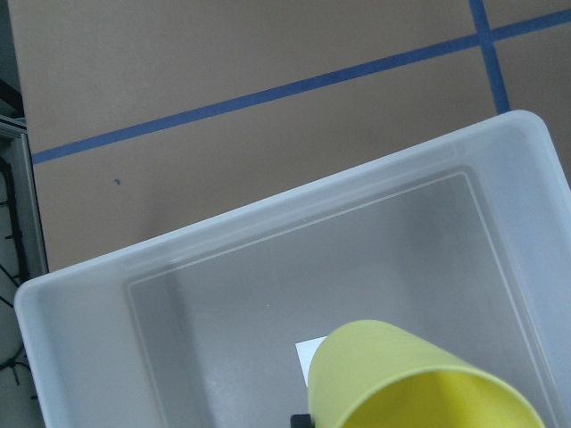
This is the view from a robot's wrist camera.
Depth of pixel column 255, row 149 from the viewer? A rough figure will do.
Roughly 34 cm.
camera to pixel column 119, row 350 distance pls
A rough figure will do.
Roughly 33 cm.
What distance is pixel column 255, row 268 from the camera at? A rough figure will do.
34 cm or so.
How far is pixel column 255, row 149 away from pixel column 170, row 179? A rough figure will do.
Around 8 cm.
